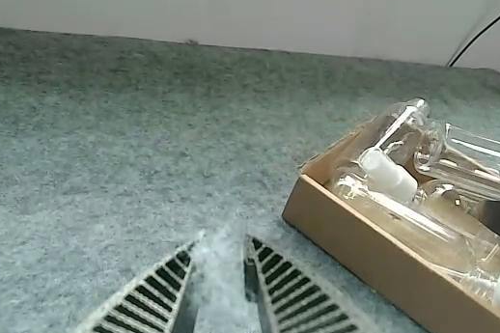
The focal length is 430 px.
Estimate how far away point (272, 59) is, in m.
0.50
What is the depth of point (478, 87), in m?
0.61
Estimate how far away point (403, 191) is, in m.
0.30
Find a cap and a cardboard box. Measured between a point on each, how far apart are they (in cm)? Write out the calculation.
Cap: pixel (389, 176), depth ≈ 29.0 cm
Cardboard box: pixel (481, 332), depth ≈ 24.3 cm
Gap in the image plane ≈ 9.4 cm
Depth gap = 29.0 − 24.3 = 4.7 cm
Total distance = √(gap in the image plane² + depth gap²) = √(9.4² + 4.7²) = 10.5 cm
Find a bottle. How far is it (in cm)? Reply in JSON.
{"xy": [494, 176], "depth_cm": 33.2}
